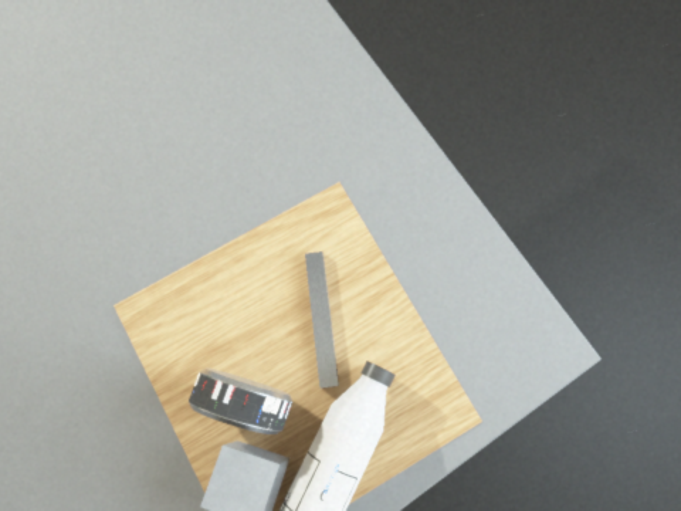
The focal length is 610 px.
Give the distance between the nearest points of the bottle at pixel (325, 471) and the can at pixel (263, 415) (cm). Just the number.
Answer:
2.9
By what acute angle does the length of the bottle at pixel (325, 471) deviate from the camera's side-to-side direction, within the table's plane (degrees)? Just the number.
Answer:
63
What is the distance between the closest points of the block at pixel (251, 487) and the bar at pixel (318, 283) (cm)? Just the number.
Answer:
6.9
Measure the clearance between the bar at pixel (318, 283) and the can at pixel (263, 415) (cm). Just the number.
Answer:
3.0
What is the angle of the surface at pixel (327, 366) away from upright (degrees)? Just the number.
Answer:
89
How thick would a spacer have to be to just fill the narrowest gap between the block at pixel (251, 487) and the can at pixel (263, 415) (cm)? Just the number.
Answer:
2.1
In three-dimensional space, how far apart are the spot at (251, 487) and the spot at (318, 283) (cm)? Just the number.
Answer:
19.2
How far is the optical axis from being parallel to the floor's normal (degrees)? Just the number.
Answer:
14
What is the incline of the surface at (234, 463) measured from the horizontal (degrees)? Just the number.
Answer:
0
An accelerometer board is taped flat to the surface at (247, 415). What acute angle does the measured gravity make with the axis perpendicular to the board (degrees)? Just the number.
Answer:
25
